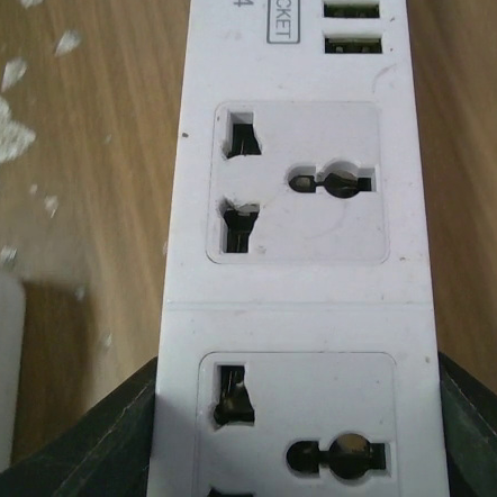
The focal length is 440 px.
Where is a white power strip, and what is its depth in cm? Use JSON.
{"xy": [297, 387], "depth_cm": 7.8}
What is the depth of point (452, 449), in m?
0.07
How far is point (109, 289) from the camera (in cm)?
11.6
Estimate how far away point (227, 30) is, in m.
0.10
